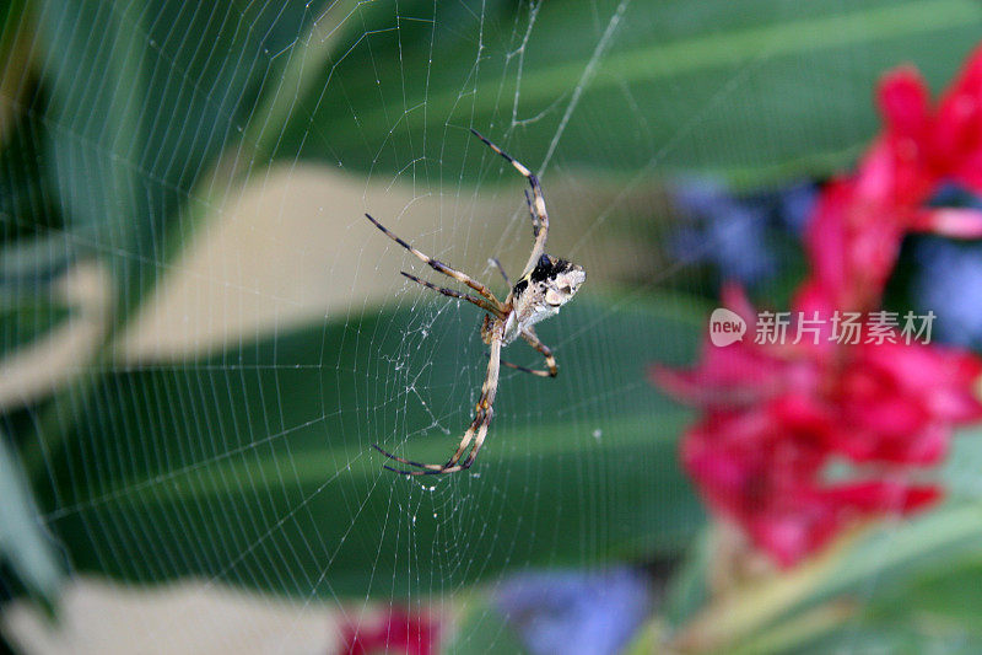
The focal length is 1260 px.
[request] Does the spider fit in 71 mm of space side to side?
a. No
b. Yes
[reply] b
